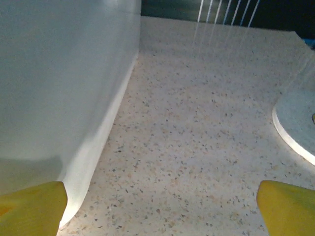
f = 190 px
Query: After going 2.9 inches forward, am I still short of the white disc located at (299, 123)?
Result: Yes.
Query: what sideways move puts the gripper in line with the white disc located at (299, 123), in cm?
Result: Right by 15.7 centimetres.
